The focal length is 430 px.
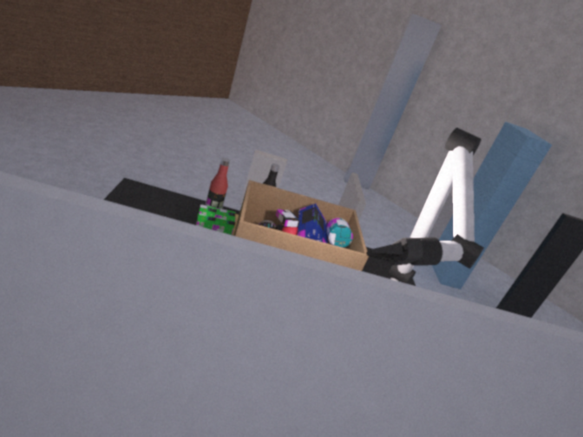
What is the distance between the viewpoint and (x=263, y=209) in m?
1.535

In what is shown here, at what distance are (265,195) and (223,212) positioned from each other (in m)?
0.170

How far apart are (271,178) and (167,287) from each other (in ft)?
3.634

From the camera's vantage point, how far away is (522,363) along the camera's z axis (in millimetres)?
473

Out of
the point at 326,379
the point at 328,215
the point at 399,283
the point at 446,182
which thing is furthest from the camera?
the point at 328,215

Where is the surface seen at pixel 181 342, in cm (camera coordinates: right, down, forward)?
(-12.0, 13.7, 47.0)

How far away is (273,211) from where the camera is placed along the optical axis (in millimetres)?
1539

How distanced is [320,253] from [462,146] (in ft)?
1.679

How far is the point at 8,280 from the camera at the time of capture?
17.14 inches

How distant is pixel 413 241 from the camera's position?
85.2cm

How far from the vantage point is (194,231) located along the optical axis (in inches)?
16.27

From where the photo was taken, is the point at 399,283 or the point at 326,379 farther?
the point at 326,379

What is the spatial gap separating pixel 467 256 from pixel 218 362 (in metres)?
0.620

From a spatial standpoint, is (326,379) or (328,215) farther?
(328,215)

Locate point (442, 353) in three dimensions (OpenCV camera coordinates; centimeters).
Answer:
(16.8, 14.9, 46.9)

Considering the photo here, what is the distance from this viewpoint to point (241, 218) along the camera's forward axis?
4.098ft

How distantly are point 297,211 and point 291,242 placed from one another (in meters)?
0.295

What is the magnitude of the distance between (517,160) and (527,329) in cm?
249.3

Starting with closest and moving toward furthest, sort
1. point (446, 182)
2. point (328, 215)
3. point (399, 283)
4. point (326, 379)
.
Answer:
point (399, 283) < point (326, 379) < point (446, 182) < point (328, 215)

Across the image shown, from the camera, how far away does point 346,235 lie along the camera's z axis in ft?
4.438

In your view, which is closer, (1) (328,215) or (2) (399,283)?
(2) (399,283)

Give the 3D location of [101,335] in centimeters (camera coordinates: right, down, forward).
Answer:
(-20.7, 12.7, 46.8)

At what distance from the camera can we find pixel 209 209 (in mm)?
1415
